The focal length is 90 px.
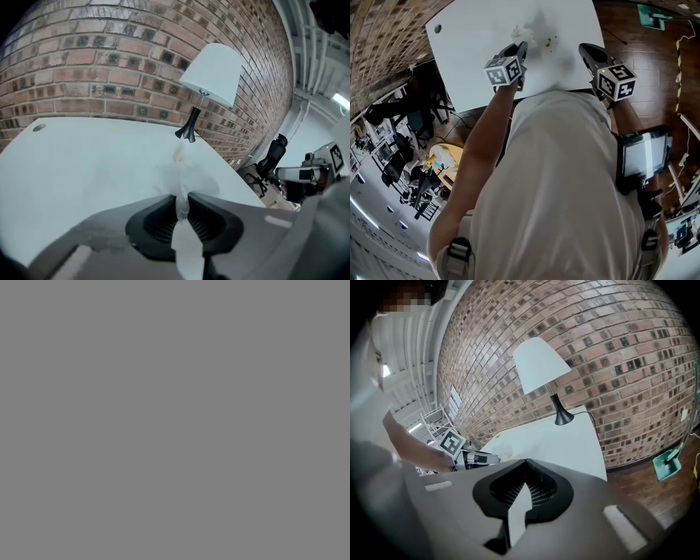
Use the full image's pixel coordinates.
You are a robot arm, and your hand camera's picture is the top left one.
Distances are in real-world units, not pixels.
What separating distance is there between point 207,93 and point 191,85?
9.6cm

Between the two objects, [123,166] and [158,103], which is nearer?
[123,166]

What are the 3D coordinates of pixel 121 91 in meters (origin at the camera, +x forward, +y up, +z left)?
(0.308, 0.191, 0.205)

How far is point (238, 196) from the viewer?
189 millimetres

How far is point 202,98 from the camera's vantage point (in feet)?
1.070

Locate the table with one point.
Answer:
(75, 165)

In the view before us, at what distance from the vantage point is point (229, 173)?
0.273 metres

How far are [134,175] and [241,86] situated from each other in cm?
75.7

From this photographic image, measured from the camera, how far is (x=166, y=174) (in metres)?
0.182

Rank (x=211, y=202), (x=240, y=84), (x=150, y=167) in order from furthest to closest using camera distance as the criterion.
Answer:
1. (x=240, y=84)
2. (x=150, y=167)
3. (x=211, y=202)

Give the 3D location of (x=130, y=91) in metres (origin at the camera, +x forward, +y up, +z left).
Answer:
(0.321, 0.193, 0.175)

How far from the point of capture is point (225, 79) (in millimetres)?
219

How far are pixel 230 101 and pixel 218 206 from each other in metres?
0.288

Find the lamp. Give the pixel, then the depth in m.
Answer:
(210, 82), 0.220 m

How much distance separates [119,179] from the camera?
0.145 meters

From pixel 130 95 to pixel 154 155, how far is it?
267 mm

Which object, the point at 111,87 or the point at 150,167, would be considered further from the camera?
the point at 111,87

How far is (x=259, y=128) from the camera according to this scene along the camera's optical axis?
3.213ft

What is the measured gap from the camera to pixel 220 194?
0.178 m
